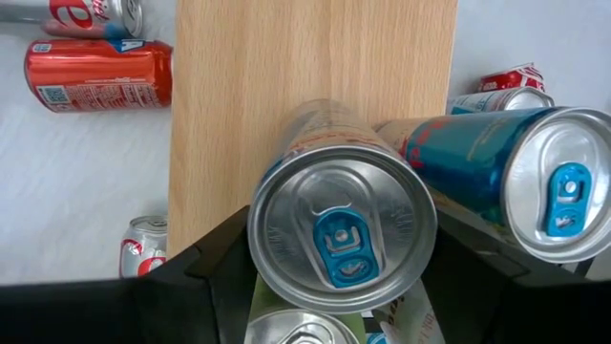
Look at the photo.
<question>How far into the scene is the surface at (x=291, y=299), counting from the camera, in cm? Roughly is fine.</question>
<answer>9 centimetres</answer>
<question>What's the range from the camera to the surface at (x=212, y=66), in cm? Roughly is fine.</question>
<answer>20 centimetres</answer>
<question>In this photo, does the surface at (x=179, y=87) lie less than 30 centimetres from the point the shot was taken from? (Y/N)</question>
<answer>Y</answer>
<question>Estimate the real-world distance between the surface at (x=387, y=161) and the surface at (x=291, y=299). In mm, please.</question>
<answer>47 millimetres</answer>
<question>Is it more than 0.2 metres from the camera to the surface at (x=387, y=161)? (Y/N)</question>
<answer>N</answer>
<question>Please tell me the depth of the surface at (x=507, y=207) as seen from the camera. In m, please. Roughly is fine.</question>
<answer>0.10 metres</answer>
